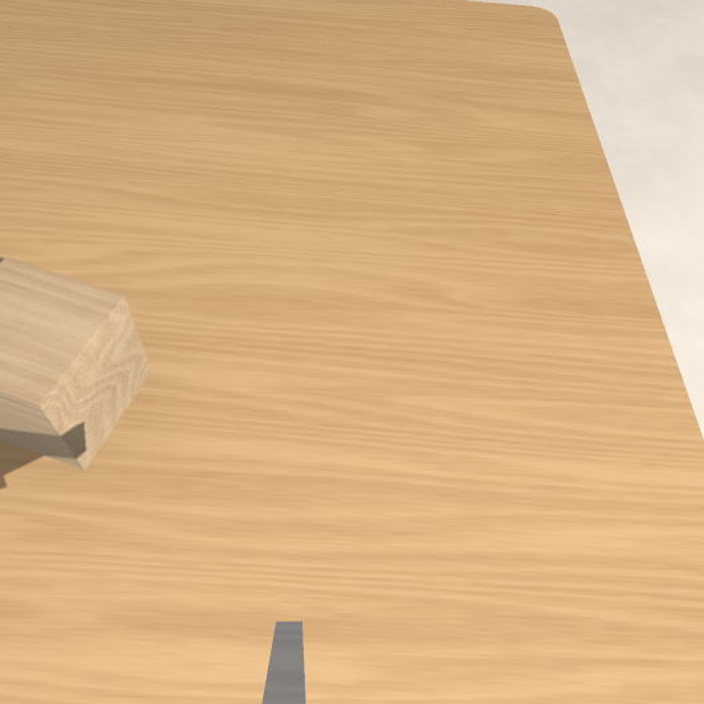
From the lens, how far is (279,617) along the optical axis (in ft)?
0.51

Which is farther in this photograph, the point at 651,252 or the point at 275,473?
the point at 651,252

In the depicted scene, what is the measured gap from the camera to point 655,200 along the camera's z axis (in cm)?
26.7

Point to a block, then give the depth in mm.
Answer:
(56, 361), 151 mm

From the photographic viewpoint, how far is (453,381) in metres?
0.20

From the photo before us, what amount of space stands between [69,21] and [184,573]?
0.31 m

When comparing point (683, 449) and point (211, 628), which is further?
point (683, 449)

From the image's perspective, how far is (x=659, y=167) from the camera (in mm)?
282

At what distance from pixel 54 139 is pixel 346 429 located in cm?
19.0

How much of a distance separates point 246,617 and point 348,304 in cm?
11.0

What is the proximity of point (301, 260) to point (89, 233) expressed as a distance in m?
0.08

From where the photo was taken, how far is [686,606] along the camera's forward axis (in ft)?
0.54

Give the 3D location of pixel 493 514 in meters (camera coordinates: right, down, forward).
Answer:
(0.042, 0.048, 0.175)

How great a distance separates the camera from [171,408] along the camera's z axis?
0.19 m

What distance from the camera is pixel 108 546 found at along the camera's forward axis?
16.2cm

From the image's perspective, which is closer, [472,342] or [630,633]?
[630,633]

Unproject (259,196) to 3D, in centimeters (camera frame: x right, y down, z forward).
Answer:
(-3.9, -6.5, 24.9)

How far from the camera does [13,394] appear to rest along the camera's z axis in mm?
145
